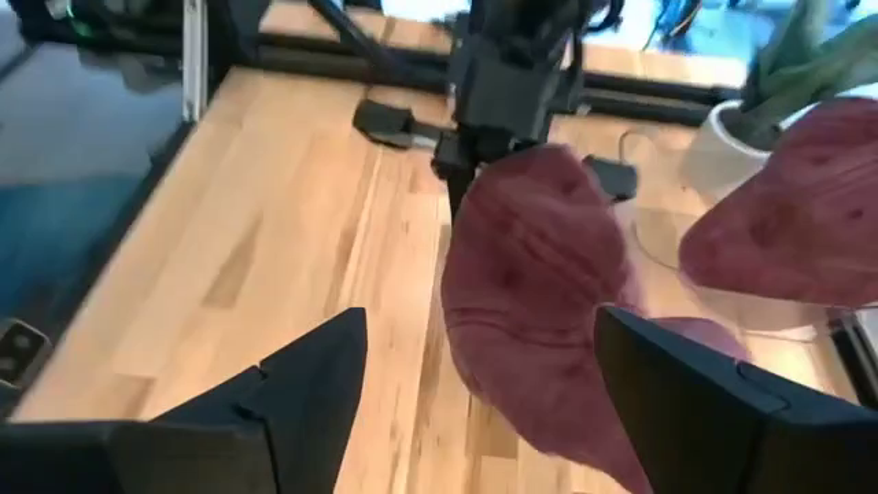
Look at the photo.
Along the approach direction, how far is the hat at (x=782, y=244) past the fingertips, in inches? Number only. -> 8.6
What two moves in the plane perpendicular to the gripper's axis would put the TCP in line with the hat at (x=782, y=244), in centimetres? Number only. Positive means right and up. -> [24.3, -5.9]
